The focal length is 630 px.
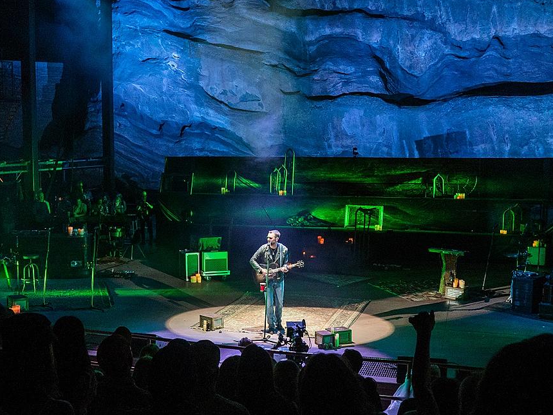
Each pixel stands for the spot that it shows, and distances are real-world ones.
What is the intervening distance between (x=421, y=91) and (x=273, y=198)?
927 cm

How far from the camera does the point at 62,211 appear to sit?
17.9 m

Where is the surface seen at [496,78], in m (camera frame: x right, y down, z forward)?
(8.22, -4.81, 23.58)

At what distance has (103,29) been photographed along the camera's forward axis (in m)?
24.5

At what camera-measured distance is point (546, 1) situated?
2222 cm

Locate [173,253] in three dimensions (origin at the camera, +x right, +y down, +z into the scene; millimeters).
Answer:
(-3164, 1414, 19278)

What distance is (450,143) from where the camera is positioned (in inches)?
954

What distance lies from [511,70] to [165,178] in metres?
13.3

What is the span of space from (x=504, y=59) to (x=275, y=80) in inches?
355

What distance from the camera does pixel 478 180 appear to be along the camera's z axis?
1835cm

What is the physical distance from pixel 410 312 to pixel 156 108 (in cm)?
1752

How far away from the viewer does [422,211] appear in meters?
18.2

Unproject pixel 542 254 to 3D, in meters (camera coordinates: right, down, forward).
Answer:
(6.98, 1.24, 16.53)

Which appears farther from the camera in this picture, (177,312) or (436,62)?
(436,62)

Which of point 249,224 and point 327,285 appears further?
point 249,224

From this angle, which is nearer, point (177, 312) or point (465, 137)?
point (177, 312)

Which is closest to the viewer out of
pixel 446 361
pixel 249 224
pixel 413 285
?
pixel 446 361

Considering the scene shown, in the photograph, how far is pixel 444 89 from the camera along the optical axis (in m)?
24.4

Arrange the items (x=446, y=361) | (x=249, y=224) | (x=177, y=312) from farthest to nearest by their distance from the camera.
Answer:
1. (x=249, y=224)
2. (x=177, y=312)
3. (x=446, y=361)

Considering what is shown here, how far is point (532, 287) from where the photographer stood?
12.4 m

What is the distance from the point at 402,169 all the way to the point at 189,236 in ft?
21.7

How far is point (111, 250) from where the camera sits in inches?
714

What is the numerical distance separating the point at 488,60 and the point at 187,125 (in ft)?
40.9
